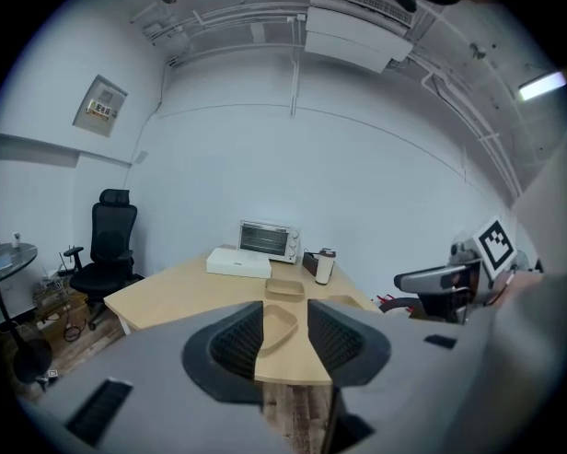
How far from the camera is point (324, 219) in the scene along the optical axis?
1.16 metres

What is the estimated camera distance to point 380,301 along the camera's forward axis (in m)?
1.01

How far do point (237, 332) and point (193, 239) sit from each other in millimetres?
1424

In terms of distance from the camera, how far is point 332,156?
3.695ft

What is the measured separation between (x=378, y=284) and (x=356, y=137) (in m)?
1.46

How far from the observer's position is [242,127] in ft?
3.73

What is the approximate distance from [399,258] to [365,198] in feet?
2.41

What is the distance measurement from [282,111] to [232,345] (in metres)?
1.58

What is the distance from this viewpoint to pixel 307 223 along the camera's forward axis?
116.6 centimetres

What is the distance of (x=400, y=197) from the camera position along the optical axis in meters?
1.12

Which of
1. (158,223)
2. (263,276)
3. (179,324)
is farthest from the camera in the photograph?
(158,223)

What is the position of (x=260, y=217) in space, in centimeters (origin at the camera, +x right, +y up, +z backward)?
(-19.3, 7.9, -117.5)

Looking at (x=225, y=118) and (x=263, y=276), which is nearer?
(x=263, y=276)

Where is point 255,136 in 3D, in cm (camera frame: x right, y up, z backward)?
(-25.7, 83.2, -113.7)

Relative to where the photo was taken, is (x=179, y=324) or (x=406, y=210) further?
(x=406, y=210)

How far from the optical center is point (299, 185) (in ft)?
3.77

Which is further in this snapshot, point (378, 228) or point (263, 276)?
point (378, 228)

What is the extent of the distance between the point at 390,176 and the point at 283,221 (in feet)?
3.74

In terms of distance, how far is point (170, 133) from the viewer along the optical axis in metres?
1.16

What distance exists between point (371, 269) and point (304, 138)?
4.508 feet

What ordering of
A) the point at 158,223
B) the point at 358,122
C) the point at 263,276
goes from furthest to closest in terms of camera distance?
the point at 158,223 > the point at 358,122 > the point at 263,276

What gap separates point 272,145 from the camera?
113.7 centimetres

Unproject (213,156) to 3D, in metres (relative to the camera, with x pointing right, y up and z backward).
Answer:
(-0.668, 0.678, -1.159)
